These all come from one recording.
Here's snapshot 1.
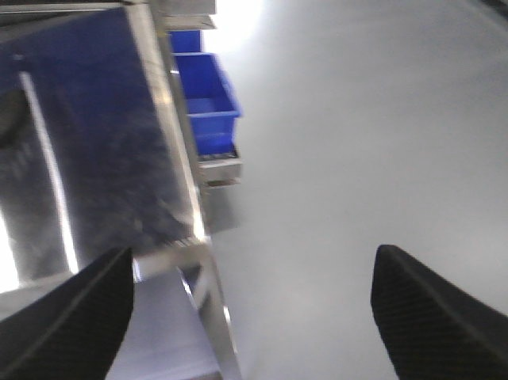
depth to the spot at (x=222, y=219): 133.9 cm
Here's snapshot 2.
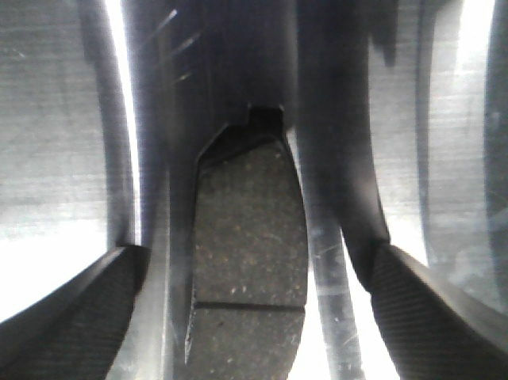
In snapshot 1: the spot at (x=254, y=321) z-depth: 112.6 cm
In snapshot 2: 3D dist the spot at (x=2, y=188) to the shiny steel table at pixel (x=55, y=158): 2.1 cm
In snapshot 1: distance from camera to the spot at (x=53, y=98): 58.0 cm
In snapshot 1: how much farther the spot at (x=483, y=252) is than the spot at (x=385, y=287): 115.7 cm
